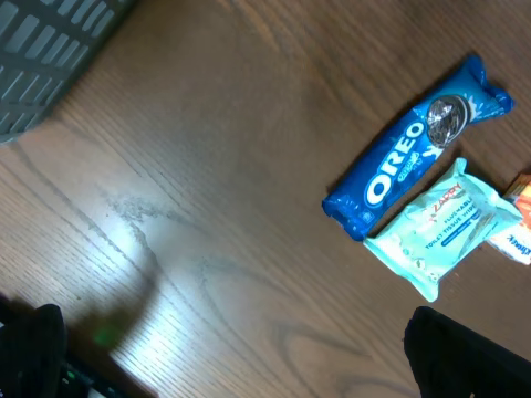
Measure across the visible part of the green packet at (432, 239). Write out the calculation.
Physical size ≈ 11.4 cm
Edge pixels: (396, 273), (490, 187)
Apparent size = √((490 − 396)² + (273 − 187)²) = 127 px
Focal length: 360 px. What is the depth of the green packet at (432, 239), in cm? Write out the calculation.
Depth = focal length × physical size / apparent size = 360 × 11.4 / 127 = 32.3 cm
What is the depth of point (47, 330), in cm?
9.1
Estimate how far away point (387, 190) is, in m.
0.34
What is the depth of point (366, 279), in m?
0.38
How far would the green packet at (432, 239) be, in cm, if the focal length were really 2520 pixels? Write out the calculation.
Depth = focal length × physical size / apparent size = 2520 × 11.4 / 127 = 226.2 cm
